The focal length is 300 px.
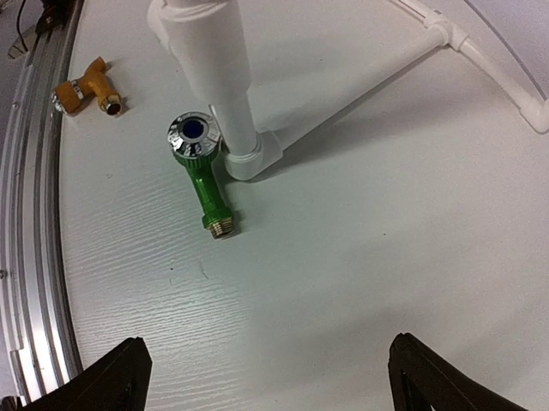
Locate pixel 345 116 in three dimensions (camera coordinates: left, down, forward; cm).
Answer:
(-8.0, -9.5, 29.3)

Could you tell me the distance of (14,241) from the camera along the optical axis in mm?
244

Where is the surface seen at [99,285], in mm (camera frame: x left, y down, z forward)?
(160, 75, 242)

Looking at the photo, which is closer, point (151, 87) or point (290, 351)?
point (290, 351)

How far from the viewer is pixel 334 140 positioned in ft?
0.932

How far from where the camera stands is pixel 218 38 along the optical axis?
0.113 metres

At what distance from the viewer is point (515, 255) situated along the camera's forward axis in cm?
24.2

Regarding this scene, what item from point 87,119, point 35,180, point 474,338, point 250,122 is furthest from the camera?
point 87,119

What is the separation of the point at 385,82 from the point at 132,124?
0.965ft

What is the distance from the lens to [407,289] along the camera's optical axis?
0.780 ft

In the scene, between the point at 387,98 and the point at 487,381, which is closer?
the point at 487,381

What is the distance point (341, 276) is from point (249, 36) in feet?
1.006

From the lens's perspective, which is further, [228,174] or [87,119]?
[87,119]

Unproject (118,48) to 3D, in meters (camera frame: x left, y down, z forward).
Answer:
(0.212, -0.224, 0.341)

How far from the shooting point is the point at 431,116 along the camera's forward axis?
0.295 meters

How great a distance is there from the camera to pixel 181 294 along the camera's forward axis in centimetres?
24.0

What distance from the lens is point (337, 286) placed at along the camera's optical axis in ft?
0.791

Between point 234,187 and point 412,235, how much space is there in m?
0.171

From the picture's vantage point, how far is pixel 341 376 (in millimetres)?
217

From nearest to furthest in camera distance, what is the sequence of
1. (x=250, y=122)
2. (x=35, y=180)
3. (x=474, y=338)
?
(x=250, y=122) → (x=474, y=338) → (x=35, y=180)

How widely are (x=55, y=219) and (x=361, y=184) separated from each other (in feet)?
1.041

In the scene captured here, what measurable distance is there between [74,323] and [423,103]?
1.458 ft

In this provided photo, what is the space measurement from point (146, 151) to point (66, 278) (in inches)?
6.12
